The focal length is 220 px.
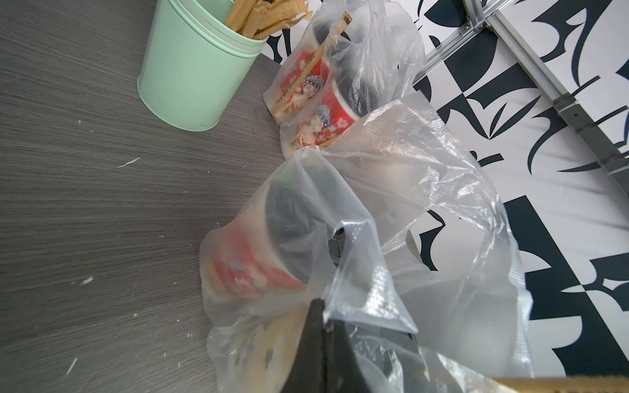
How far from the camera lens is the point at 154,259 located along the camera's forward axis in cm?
22.0

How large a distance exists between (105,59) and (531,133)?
0.862 metres

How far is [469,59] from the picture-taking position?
2.194 feet

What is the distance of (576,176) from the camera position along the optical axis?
1.677 ft

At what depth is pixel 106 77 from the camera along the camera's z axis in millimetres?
261

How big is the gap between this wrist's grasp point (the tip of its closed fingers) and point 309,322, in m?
0.018

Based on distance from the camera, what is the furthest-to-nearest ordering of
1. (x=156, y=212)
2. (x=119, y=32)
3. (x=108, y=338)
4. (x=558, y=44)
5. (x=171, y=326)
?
1. (x=558, y=44)
2. (x=119, y=32)
3. (x=156, y=212)
4. (x=171, y=326)
5. (x=108, y=338)

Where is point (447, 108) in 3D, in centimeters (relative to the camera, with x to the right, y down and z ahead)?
(40.4, -24.2, 70.5)

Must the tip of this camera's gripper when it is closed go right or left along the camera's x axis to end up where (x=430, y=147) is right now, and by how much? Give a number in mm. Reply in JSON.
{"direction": "right", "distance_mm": 84}

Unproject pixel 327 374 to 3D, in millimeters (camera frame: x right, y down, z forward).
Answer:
(2, 51, 64)

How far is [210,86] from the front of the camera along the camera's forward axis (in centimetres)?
25.7

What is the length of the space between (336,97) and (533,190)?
58.3 cm

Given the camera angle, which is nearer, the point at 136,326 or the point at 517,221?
the point at 136,326

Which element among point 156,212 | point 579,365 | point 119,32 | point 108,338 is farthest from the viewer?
point 579,365

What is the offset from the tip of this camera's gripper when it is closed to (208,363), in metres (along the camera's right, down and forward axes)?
(-0.110, 0.109, 0.119)

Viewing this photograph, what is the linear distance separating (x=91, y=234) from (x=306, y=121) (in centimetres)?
28.6

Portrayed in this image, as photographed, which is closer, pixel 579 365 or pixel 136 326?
pixel 136 326

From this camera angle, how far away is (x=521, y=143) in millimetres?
580

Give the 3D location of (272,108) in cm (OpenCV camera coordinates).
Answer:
(-9.3, -14.5, 42.1)

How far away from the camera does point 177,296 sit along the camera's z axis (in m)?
0.220

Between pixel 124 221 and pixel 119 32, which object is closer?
pixel 124 221

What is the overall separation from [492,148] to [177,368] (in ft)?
2.587

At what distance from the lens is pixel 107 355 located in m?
0.174

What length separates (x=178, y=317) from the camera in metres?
0.213

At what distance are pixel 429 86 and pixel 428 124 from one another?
70.2 cm

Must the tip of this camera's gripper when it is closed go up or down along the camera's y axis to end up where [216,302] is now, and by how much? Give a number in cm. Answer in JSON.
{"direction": "down", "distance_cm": 5.6}

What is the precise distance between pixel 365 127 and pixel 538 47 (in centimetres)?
71.2
